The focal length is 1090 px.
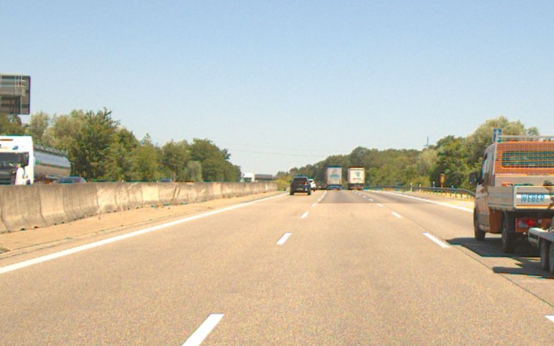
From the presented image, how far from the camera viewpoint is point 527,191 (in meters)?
19.6

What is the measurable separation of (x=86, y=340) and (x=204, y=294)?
4163 millimetres

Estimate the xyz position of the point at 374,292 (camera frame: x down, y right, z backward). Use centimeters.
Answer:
(151, 129, -1441)

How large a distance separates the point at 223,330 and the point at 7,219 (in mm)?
18627

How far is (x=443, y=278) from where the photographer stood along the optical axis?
53.1 feet

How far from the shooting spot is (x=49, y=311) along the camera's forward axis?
12284 millimetres

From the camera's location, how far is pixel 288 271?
57.4 feet

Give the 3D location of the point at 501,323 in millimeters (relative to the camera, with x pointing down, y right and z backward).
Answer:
(1503, 2354, -11312)

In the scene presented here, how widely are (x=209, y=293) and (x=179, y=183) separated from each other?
46.6m

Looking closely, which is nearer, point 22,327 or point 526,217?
point 22,327

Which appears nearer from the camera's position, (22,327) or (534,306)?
(22,327)

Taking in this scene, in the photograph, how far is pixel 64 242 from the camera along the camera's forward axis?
25.0 metres

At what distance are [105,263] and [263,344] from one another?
964 centimetres

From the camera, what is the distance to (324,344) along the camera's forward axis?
9.88m

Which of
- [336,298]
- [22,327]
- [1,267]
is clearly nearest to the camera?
[22,327]

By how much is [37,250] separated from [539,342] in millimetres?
14165

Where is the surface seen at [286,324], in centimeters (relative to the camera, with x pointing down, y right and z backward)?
(149, 10, -1127)

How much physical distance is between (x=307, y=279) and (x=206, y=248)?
7329 mm

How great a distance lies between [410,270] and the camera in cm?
1789

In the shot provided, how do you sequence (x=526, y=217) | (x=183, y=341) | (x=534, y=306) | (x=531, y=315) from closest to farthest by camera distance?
(x=183, y=341) < (x=531, y=315) < (x=534, y=306) < (x=526, y=217)

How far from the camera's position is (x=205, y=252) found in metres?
22.0

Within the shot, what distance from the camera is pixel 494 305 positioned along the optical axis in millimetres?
12888
